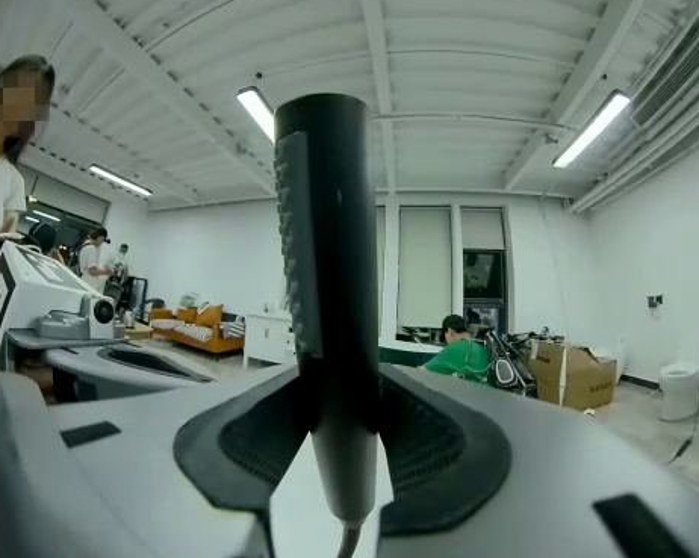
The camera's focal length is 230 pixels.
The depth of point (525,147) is two hundred thirteen centimetres.
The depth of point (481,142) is two hundred twenty-six centimetres.
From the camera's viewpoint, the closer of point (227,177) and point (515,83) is point (515,83).
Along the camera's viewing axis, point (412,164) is two hundred ninety-one centimetres out.
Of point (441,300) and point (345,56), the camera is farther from point (441,300).
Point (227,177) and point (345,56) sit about two hundred ninety-five centimetres from each other.
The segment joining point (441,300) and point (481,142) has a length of two hundred twenty-five centimetres.
